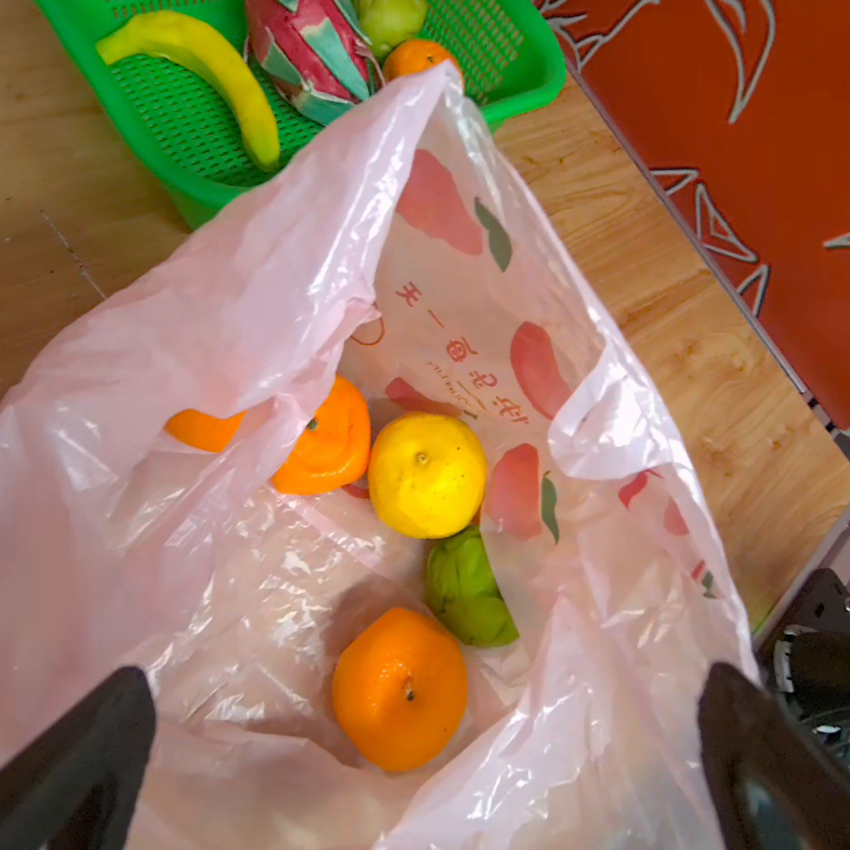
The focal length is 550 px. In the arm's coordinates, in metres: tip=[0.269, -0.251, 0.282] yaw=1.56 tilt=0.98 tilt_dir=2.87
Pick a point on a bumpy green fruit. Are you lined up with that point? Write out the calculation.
Bumpy green fruit: at (467, 604)
Spot straight below the gripper: (254, 684)
Gap right in the picture ≈ 0.112 m
Gap up in the picture ≈ 0.038 m
Picture right, in the arm's axes = (cos(yaw), sin(yaw)) = (cos(1.56), sin(1.56)) = (0.011, 1.000)
Picture up, in the arm's axes = (-sin(yaw), cos(yaw)) = (-1.000, 0.011)
Move = gap right · picture right + gap up · picture up = 0.112 · (0.011, 1.000) + 0.038 · (-1.000, 0.011) = (-0.037, 0.112) m
Goal = tip + move = (0.269, -0.251) + (-0.037, 0.112) = (0.232, -0.139) m
Distance to move = √((-0.037)² + 0.112²) = 0.118 m
Lined up (within 0.02 m)? 0.118 ≥ 0.02, so no
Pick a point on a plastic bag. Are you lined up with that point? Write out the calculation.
Plastic bag: at (254, 567)
Spot straight below the gripper: (254, 684)
Gap right in the picture ≈ -0.009 m
Gap up in the picture ≈ 0.059 m
Picture right, in the arm's axes = (cos(yaw), sin(yaw)) = (cos(1.56), sin(1.56)) = (0.011, 1.000)
Picture up, in the arm's axes = (-sin(yaw), cos(yaw)) = (-1.000, 0.011)
Move = gap right · picture right + gap up · picture up = -0.009 · (0.011, 1.000) + 0.059 · (-1.000, 0.011) = (-0.059, -0.008) m
Goal = tip + move = (0.269, -0.251) + (-0.059, -0.008) = (0.210, -0.259) m
Distance to move = √((-0.059)² + (-0.008)²) = 0.060 m
Lined up (within 0.02 m)? 0.060 ≥ 0.02, so no
